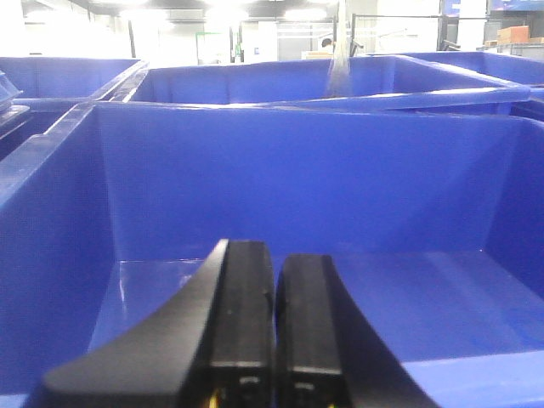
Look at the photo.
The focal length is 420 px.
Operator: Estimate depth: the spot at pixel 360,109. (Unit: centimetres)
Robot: Roughly 46.7 centimetres.
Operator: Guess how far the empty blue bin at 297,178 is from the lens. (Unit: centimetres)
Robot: 46.3 centimetres, roughly.
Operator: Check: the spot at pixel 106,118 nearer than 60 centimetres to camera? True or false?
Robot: True
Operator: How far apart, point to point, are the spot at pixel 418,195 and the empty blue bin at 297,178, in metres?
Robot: I'd say 0.148 metres.
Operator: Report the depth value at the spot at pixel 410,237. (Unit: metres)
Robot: 0.509 metres from the camera.
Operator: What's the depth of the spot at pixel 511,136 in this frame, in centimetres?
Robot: Estimated at 48.7 centimetres.
